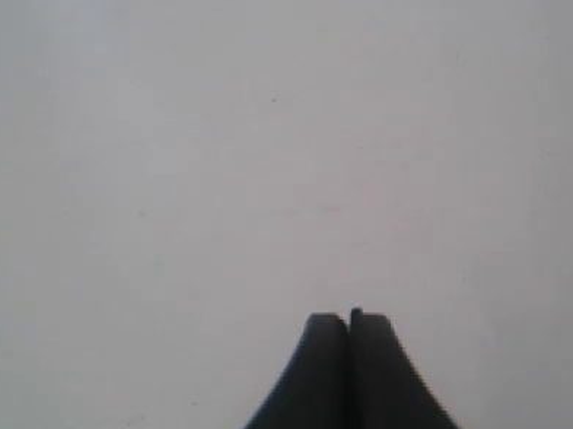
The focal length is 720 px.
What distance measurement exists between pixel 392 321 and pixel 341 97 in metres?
0.113

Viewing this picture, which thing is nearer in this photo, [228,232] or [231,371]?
[231,371]

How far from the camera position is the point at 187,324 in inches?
9.67

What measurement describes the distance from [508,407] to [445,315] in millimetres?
35

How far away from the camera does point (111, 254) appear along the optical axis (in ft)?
0.884

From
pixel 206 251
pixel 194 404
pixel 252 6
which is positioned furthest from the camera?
pixel 252 6

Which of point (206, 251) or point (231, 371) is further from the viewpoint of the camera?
point (206, 251)

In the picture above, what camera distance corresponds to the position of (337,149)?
0.947 feet

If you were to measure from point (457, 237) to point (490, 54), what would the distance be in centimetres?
10.4

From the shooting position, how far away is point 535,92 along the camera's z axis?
29.4cm

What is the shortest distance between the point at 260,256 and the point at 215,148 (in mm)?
61

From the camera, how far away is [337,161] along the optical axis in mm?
285

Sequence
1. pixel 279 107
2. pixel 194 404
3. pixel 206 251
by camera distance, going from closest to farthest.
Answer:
pixel 194 404 → pixel 206 251 → pixel 279 107

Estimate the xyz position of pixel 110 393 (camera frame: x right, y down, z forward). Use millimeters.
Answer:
(-55, 56, 234)

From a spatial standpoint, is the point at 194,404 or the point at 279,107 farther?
the point at 279,107

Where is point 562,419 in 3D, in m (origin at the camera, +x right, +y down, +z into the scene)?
(0.080, 0.059, 0.208)

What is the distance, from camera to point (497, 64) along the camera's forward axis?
0.308 metres

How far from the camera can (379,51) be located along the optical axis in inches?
12.75

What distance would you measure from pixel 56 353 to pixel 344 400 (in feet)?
0.582

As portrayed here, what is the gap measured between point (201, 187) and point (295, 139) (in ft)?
0.142

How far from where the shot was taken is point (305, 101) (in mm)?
309

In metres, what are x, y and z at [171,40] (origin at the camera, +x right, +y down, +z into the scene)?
(-0.055, -0.084, 0.348)

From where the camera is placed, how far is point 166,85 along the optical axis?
327 millimetres
